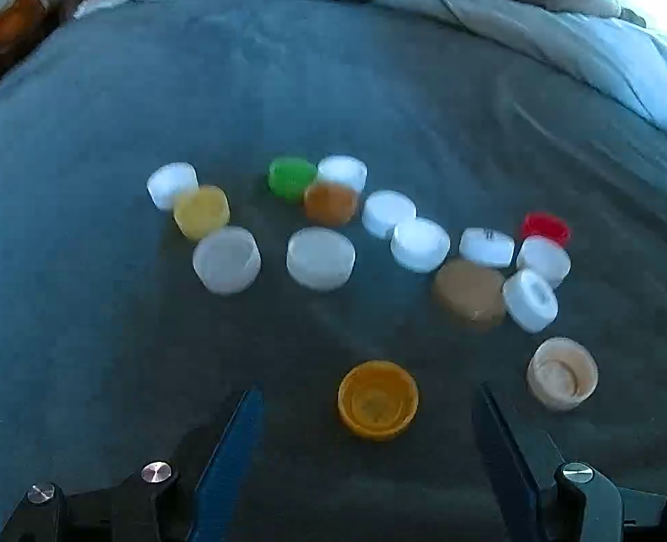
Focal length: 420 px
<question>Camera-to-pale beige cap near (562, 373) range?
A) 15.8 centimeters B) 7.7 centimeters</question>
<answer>A</answer>
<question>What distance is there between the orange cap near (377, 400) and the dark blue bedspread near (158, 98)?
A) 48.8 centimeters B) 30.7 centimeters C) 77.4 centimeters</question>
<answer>B</answer>
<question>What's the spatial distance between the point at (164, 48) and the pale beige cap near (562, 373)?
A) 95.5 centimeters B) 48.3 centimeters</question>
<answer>B</answer>
